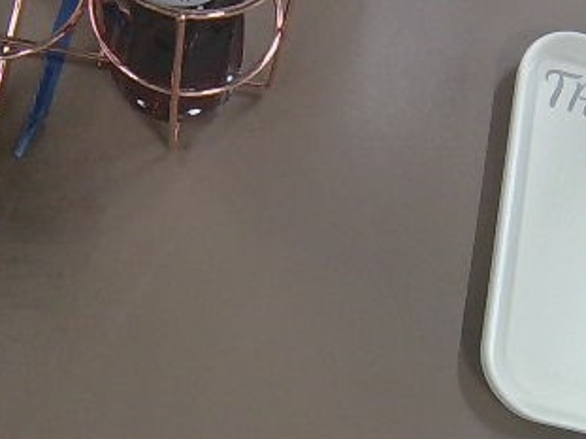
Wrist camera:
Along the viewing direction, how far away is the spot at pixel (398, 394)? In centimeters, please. 41.4 centimeters
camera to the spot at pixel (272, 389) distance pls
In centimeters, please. 40.5 centimeters
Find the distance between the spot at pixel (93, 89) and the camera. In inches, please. 17.7 inches
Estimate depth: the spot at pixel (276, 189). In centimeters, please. 44.5 centimeters
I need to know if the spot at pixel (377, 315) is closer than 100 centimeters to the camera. yes
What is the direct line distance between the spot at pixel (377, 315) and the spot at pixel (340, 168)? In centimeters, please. 8.0 centimeters
